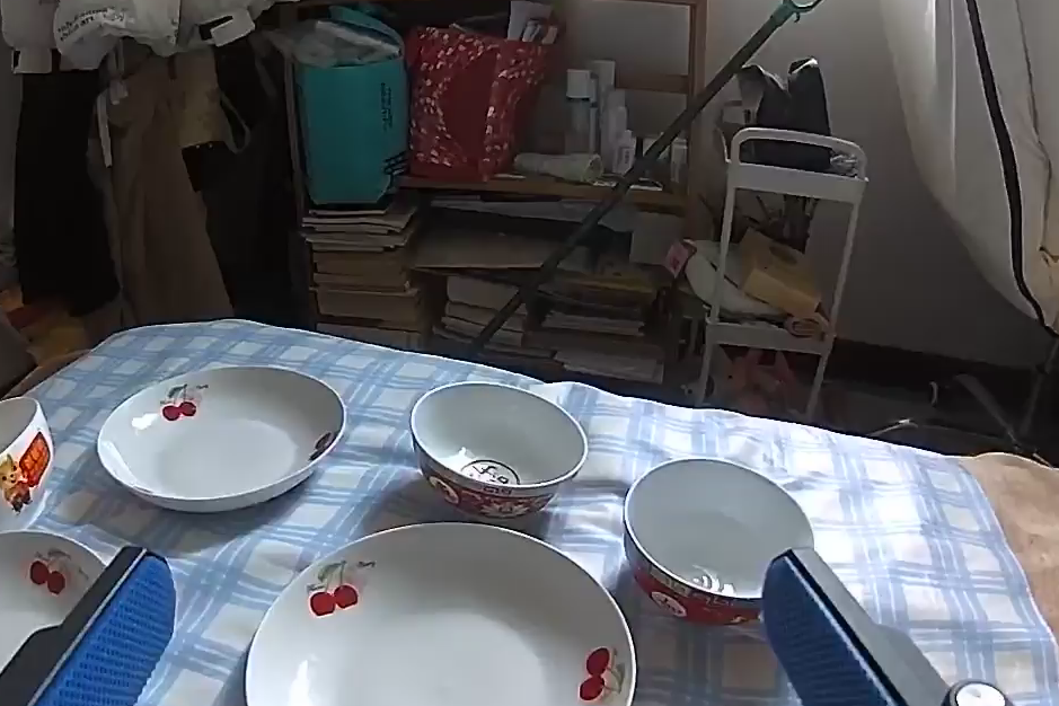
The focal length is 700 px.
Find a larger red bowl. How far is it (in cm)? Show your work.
Pixel: (497, 451)
Endpoints: (410, 432), (580, 467)
Size in pixels = sqrt((580 - 410)**2 + (467 - 432)**2) = 174 px
Real size ~ 11.1 cm
Depth = focal length * real size / size in pixels = 700 * 11.1 / 174 = 44.7 cm
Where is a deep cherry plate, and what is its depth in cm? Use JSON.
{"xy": [221, 438], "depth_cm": 51.1}
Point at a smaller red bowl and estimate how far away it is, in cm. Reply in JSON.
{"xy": [715, 538], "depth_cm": 39.0}
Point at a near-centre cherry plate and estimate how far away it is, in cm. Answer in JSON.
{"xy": [441, 677], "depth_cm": 33.1}
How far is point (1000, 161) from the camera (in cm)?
58.3
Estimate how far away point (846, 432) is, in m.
1.142
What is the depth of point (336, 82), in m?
1.020
